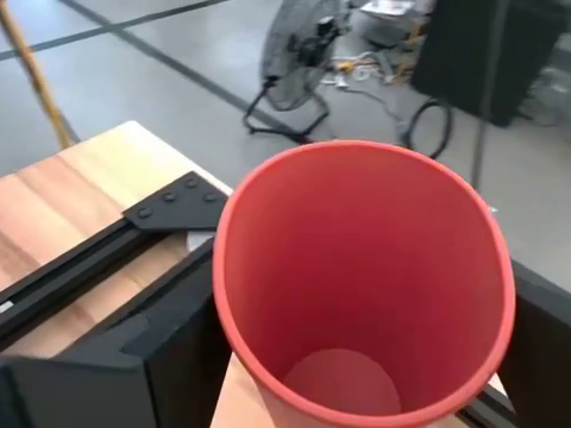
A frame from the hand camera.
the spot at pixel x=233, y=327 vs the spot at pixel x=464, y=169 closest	the spot at pixel x=233, y=327
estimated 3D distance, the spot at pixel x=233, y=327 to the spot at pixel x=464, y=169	5.9 ft
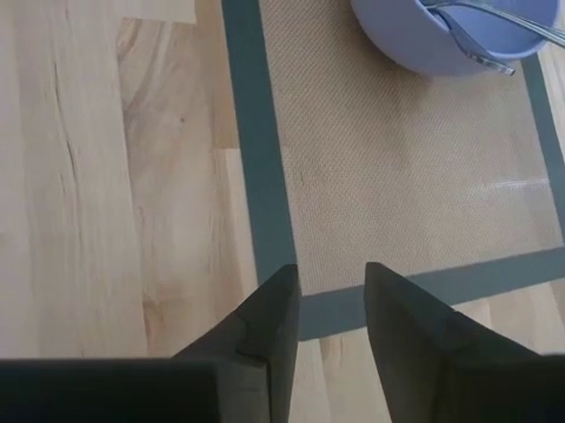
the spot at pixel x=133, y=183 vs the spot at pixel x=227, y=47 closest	the spot at pixel x=133, y=183
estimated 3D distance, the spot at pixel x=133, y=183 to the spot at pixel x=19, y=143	0.2 ft
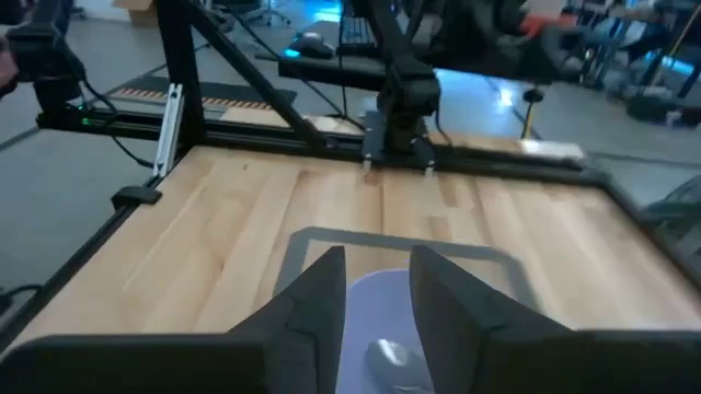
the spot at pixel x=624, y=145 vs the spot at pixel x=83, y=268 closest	the spot at pixel x=83, y=268
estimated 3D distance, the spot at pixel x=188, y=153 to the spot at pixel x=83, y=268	0.9 ft
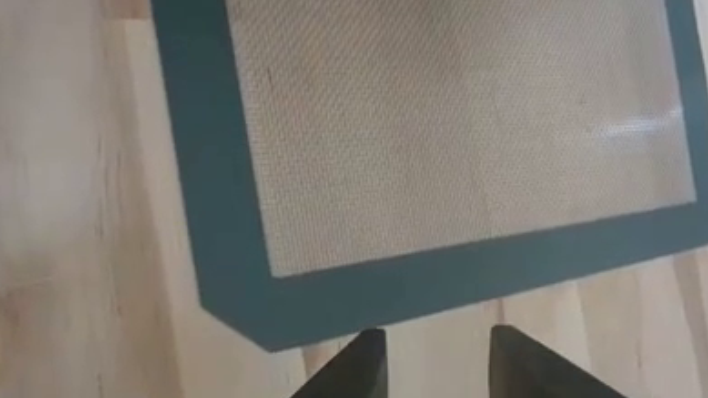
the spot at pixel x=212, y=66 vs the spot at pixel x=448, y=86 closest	the spot at pixel x=212, y=66
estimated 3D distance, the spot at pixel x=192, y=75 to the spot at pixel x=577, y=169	0.6 ft
